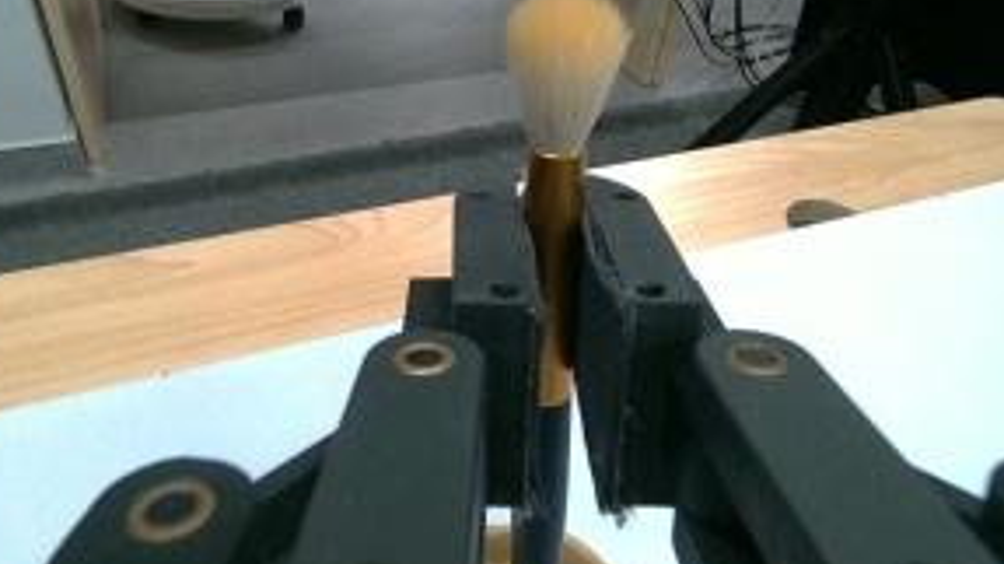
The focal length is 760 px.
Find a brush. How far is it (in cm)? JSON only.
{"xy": [564, 22], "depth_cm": 8.6}
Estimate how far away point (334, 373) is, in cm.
29.5
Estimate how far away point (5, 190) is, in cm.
128.9
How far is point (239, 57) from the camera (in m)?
1.690
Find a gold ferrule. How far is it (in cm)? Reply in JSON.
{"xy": [554, 169], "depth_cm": 9.4}
